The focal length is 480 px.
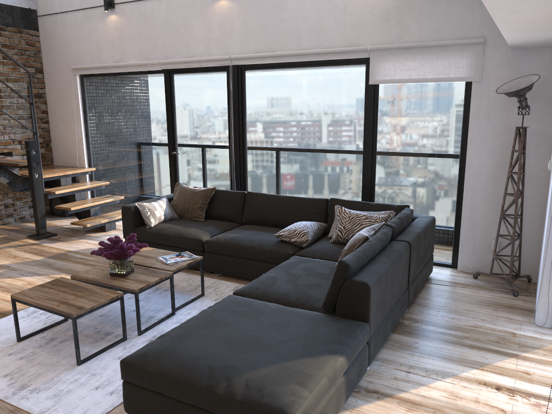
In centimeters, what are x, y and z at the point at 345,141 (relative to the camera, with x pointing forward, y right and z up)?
(506, 74, 77)

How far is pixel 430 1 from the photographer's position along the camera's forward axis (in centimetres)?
433

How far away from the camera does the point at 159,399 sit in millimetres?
2332

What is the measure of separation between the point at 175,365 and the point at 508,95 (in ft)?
10.8

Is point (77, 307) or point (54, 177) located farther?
point (54, 177)

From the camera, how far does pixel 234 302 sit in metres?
3.06

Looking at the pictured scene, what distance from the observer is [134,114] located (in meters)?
6.39

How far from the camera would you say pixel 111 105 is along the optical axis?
656 centimetres

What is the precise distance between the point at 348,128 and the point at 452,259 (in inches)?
66.8

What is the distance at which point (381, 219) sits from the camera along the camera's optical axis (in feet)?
13.6

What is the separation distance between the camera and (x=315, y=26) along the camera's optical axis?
16.0 ft

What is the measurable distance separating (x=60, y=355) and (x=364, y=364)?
1.96 meters

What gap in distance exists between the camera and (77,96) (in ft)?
22.1

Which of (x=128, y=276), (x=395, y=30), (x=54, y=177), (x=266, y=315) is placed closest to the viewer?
(x=266, y=315)

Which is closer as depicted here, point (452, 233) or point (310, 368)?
point (310, 368)

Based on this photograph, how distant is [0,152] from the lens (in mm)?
5888

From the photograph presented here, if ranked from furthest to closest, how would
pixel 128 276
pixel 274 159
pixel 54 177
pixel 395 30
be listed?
pixel 54 177, pixel 274 159, pixel 395 30, pixel 128 276

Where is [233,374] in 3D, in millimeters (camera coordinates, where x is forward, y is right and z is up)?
(2229, -200, -746)

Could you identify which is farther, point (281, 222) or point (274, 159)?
point (274, 159)

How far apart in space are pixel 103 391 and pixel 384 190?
131 inches

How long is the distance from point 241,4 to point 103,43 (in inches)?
86.5

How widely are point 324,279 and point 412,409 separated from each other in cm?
111

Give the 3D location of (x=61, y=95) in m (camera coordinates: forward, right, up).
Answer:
(6.90, -3.10, 1.72)
